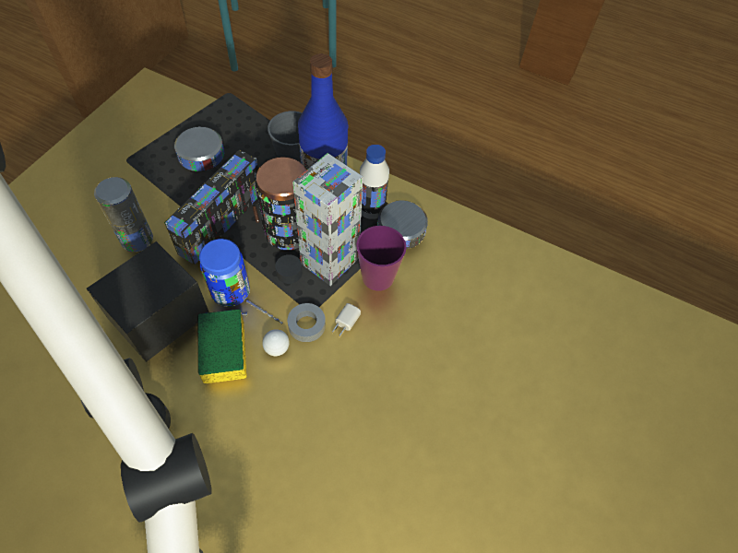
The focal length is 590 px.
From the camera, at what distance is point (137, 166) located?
3.527ft

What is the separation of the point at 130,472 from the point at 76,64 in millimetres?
1841

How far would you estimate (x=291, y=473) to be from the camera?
31.56 inches

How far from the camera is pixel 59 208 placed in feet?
3.339

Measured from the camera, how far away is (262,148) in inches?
43.75

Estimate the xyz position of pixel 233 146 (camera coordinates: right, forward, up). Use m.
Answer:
(-0.256, 1.112, 0.247)

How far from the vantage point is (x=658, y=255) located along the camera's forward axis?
74.40 inches

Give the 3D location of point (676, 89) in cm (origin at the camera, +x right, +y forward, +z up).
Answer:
(121.4, 231.9, 73.7)

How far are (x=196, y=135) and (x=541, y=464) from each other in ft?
2.628

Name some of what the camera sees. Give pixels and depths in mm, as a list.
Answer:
- box [214,206]: 936 mm
- ball [276,342]: 862 mm
- can [405,220]: 993 mm

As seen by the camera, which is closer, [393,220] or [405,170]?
[393,220]

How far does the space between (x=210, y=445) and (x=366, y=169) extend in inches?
18.84

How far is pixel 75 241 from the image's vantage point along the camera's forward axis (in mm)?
984

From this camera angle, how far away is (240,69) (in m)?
2.268

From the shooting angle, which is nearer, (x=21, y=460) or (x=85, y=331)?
(x=85, y=331)

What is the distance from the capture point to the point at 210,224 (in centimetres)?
95.2

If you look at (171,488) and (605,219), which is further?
(605,219)

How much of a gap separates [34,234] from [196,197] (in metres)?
0.482
